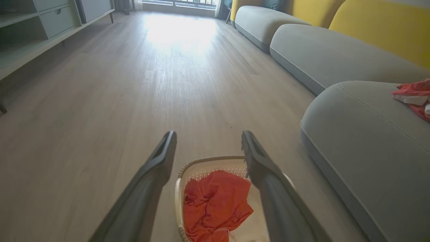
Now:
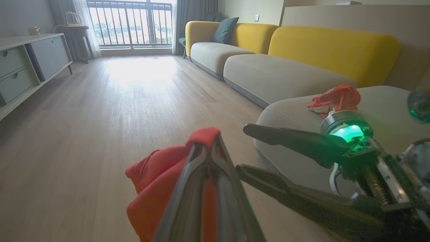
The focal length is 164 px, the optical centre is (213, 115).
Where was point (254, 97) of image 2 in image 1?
[303, 76]
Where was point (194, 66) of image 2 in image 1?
[237, 32]
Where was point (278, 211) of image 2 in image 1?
[317, 210]
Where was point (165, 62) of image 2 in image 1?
[206, 24]
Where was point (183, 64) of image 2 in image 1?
[225, 29]
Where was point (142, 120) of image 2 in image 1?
[177, 79]
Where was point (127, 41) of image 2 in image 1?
out of view
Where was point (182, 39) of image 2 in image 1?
[229, 0]
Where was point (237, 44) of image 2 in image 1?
[292, 13]
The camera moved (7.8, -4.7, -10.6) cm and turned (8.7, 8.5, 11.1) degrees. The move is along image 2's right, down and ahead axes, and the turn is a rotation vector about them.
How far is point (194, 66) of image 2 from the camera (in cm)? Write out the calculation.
Same point in image 1: (237, 32)
Lens distortion: small
With the camera's turn undone = (237, 32) rotated by (-8.7, -8.5, -11.1) degrees = (199, 61)
Disparity in x = 199 − 194 = 5 px, too small to triangulate
Depth ≈ 277.2 cm
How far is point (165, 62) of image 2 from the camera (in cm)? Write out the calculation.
Same point in image 1: (206, 24)
Lens distortion: small
With the camera's turn undone = (206, 24) rotated by (-8.7, -8.5, -11.1) degrees = (168, 58)
Disparity in y = 58 − 62 = -4 px, too small to triangulate
Depth ≈ 298.1 cm
